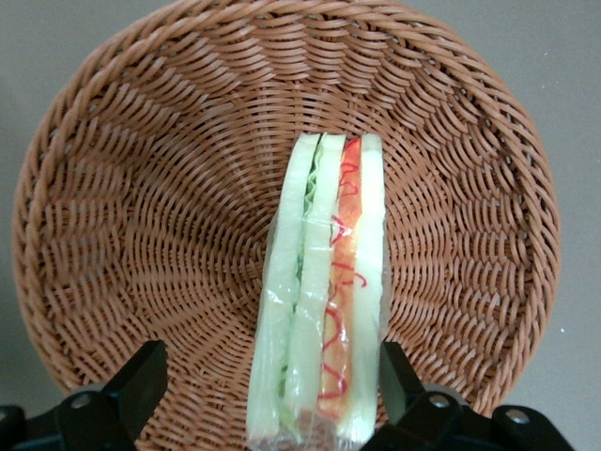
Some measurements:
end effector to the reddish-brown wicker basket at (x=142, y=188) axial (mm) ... 74
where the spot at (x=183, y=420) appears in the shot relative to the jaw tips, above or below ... below
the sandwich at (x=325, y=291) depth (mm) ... 152
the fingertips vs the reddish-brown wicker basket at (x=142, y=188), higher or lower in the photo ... lower
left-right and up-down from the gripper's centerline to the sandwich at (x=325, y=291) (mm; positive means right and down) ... [+21, -28]
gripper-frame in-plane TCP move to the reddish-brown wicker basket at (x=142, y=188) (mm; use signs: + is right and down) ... [-87, -67]
